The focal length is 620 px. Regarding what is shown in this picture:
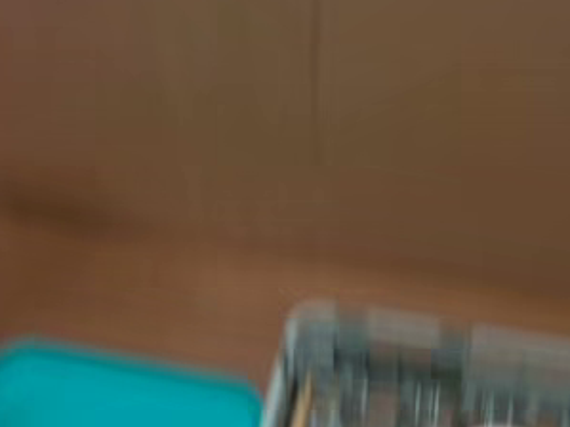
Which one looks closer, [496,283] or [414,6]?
[414,6]

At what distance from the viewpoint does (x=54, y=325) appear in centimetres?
70.6

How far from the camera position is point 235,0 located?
55.1cm

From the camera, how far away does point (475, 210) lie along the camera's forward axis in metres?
0.63

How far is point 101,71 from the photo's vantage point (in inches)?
25.33

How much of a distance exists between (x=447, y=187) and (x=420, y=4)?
0.19 meters

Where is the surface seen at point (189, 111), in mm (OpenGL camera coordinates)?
(-95, 102, -647)

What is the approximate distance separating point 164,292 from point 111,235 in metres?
0.12

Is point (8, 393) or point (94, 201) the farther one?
point (94, 201)

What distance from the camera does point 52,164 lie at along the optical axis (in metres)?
0.76

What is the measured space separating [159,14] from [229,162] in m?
0.17

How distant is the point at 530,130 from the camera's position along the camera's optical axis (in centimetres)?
55.6

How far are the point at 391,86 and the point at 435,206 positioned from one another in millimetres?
147

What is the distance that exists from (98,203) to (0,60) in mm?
195

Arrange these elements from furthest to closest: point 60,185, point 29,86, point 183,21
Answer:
point 60,185 > point 29,86 > point 183,21

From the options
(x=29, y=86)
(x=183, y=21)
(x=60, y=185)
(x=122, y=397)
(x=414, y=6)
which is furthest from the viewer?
(x=60, y=185)

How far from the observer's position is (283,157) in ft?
2.15

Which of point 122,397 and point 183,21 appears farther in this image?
point 122,397

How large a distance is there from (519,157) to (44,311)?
21.37 inches

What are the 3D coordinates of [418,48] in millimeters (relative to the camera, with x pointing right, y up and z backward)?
(115, 141, -534)

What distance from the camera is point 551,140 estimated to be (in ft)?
1.82

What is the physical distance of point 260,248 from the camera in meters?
0.76

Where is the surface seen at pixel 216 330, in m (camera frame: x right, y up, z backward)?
(-0.075, -0.131, -0.690)
